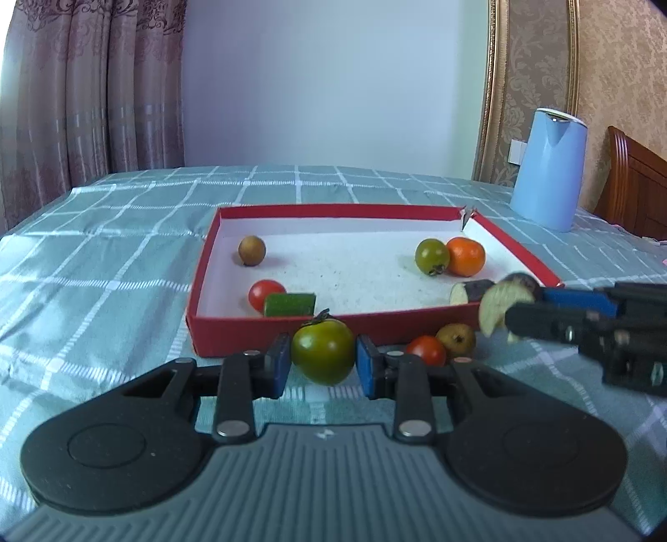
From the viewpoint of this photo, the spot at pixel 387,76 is 1007mm away.
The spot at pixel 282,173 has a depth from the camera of 610mm.
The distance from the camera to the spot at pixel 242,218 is 334mm.
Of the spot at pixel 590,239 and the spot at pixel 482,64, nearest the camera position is the spot at pixel 590,239.
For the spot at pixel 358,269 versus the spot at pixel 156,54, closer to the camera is the spot at pixel 358,269.
